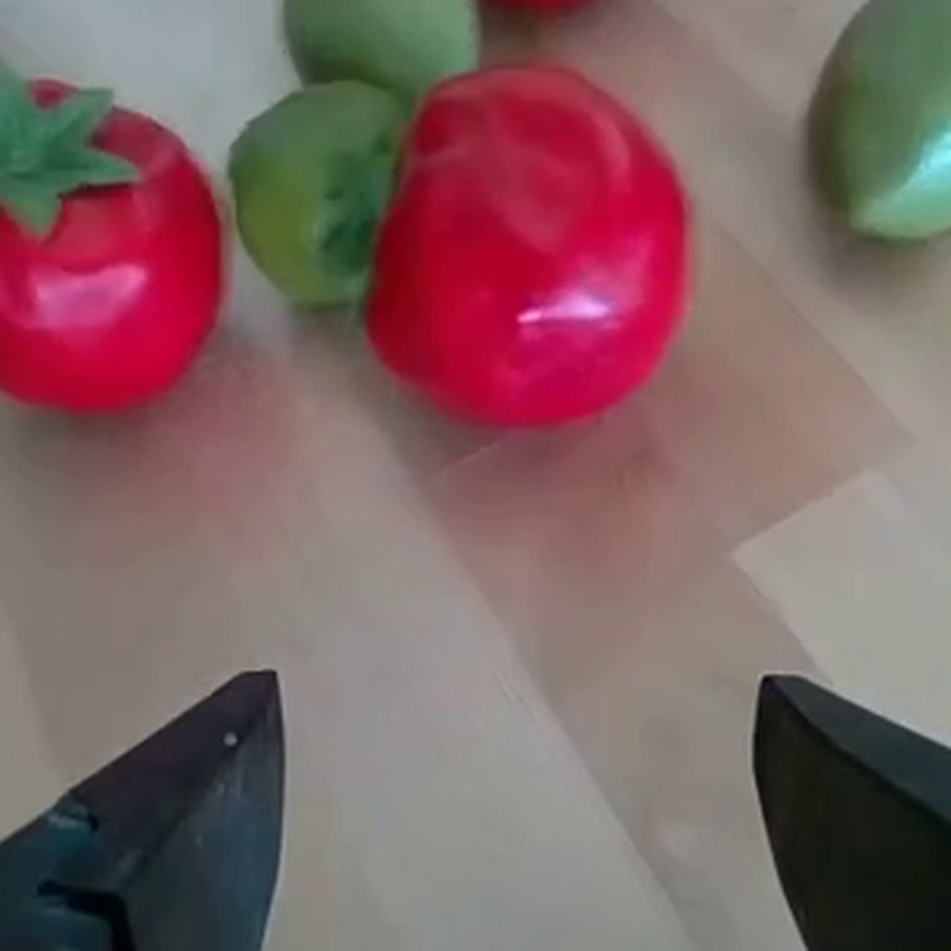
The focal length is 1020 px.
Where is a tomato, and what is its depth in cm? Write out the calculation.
Location: (529, 290)
Endpoints: (489, 421), (585, 80)
Apparent size = √((585 − 489)² + (421 − 80)²) = 354 px
True size ≈ 6.5 cm
Depth = focal length × true size ÷ apparent size = 1020 × 6.5 ÷ 354 = 18.7 cm
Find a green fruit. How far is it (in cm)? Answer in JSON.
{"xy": [943, 76], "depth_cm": 20.4}
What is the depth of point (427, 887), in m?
0.185
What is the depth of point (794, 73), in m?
0.260
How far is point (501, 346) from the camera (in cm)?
18.5
